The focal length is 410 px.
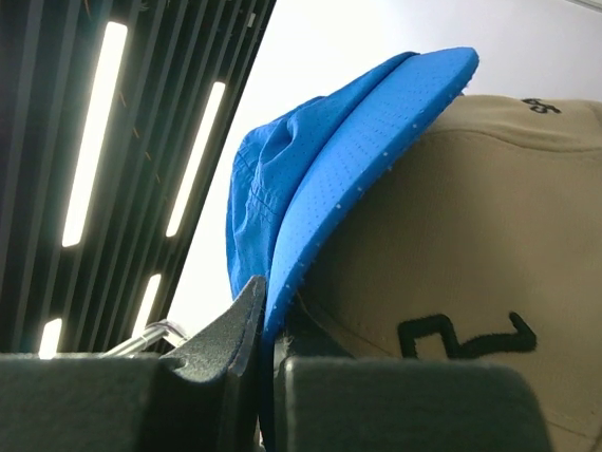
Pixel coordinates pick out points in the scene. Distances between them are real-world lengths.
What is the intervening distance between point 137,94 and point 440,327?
2.39 m

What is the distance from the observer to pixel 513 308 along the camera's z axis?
12.6cm

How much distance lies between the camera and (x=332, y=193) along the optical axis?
11.3 cm

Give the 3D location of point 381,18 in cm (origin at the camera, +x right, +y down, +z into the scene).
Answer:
(14.6, -37.6, 75.1)

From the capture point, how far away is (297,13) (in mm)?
808

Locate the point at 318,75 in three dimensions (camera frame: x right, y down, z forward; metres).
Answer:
(0.034, -0.297, 0.816)

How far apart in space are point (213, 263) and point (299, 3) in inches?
23.82

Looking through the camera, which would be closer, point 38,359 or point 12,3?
point 38,359

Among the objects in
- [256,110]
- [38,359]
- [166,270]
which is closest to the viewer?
[38,359]

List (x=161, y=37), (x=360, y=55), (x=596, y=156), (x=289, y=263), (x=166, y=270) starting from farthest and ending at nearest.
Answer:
1. (x=166, y=270)
2. (x=161, y=37)
3. (x=360, y=55)
4. (x=596, y=156)
5. (x=289, y=263)

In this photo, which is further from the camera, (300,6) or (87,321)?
(87,321)

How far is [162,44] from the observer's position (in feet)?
7.41

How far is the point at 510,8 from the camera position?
675mm

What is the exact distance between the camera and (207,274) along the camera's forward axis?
3.380ft

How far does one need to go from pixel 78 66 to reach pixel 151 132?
0.64 meters

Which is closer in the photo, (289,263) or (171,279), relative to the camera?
(289,263)

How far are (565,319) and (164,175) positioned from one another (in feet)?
9.44

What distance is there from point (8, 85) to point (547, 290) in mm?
2024

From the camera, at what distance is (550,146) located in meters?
0.15

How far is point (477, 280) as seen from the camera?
0.13 m

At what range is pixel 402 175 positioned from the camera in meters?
0.15

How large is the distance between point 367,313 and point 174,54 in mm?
2587

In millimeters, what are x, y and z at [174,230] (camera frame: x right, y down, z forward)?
(-991, 38, 3199)
